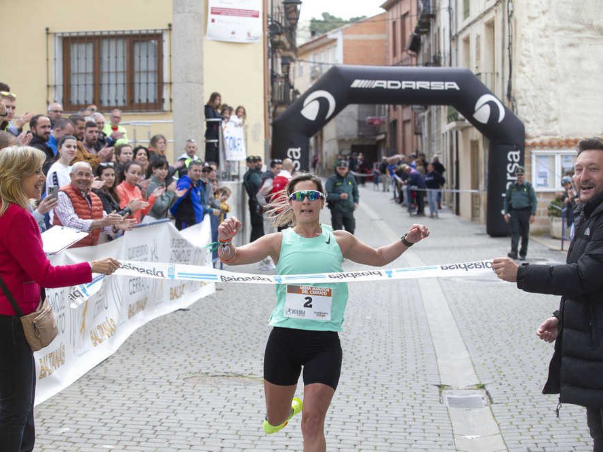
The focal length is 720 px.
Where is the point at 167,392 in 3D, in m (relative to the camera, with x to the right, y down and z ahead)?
(-1.10, 1.37, 5.93)

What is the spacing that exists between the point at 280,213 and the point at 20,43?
1458cm

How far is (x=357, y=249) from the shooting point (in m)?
4.47

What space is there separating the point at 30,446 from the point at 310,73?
63.3 metres

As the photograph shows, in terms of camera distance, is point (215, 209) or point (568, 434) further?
point (215, 209)

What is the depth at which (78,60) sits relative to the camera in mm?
17241

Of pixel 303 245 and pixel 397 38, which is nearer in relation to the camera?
pixel 303 245

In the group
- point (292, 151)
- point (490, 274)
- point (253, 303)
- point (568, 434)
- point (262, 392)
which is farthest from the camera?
point (292, 151)

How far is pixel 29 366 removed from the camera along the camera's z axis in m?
3.81

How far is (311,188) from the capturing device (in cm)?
443

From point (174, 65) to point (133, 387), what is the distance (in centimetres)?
768

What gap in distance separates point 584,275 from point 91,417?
359 centimetres

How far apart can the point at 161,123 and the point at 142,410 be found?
1250 centimetres

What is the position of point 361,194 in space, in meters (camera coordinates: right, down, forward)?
(3.21, -1.69, 38.55)

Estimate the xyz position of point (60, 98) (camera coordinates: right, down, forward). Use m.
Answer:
(-5.78, -3.06, 17.30)

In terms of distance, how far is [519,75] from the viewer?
19.7 m

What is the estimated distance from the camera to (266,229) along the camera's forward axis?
16975 millimetres

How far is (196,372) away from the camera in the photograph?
653cm

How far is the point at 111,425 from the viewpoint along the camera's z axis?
202 inches

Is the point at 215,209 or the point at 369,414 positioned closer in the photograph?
the point at 369,414

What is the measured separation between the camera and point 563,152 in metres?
19.5

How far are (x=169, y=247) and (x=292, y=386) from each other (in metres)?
5.81

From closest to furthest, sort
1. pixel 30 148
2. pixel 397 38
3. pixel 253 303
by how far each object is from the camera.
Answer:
1. pixel 30 148
2. pixel 253 303
3. pixel 397 38
